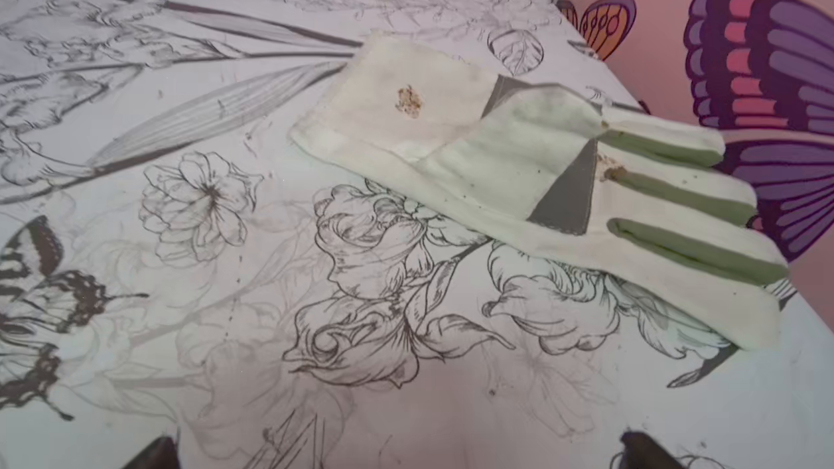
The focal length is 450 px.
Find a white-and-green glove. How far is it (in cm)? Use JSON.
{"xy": [531, 176], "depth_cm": 21.6}
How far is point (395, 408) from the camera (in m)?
0.167
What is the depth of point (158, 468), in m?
0.087
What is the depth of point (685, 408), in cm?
18.4
